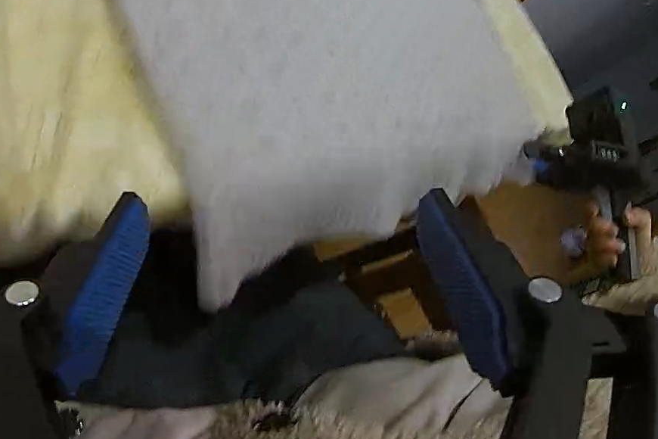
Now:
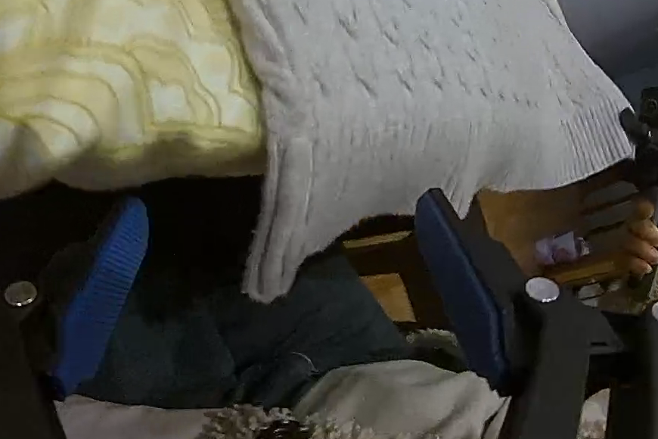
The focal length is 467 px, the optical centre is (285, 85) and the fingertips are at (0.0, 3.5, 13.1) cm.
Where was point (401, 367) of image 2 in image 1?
[385, 364]
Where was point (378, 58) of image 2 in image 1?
[288, 122]
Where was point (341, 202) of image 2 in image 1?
[258, 232]
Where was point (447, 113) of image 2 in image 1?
[356, 154]
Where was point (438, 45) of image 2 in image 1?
[354, 94]
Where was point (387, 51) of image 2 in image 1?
[298, 114]
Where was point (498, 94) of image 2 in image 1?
[420, 121]
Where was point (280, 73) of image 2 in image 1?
[194, 155]
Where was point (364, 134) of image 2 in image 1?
[272, 185]
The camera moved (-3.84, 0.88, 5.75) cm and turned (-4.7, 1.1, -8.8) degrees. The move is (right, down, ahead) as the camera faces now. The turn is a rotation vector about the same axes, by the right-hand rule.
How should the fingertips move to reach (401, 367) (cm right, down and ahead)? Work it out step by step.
In image 1: (385, 364)
Lens distortion: too large to triangulate
Depth ≈ 27.1 cm
Right of the camera ≈ 8.0 cm
Down from the camera ≈ 19.4 cm
From the fingertips = (right, down, depth) − fingertips = (8.0, 19.4, 27.1) − (0.0, 3.5, 13.1) = (8.0, 15.9, 14.0) cm
Between the fingers? no
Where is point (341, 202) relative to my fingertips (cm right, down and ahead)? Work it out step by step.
In image 1: (258, 232)
Lens distortion: small
With the camera's turn undone = (258, 232) rotated by (4.7, -1.1, 8.8) degrees = (231, 185)
Parallax in x = 231 − 341 = -110 px
Pixels from centre = 231 − 285 = -54 px
Depth = (focal length × move right − pixels from centre × move ahead) / parallax = (467 × (-3.84) − (-54) × 5.75) / (-110) = (-1793.28 − (-310.5)) / (-110) = -1482.78 / (-110) = 13.5 cm
Right of the camera = (x − centre x) × depth / focal length = (341 − 285) × 13.5 / 467 = 1.6 cm
Down from the camera = (y − centre y) × depth / focal length = (202 − 85) × 13.5 / 467 = 3.4 cm
From the fingertips = (right, down, depth) − fingertips = (1.6, 3.4, 13.5) − (0.0, 3.5, 13.1) = (1.6, -0.1, 0.4) cm
Between the fingers? yes
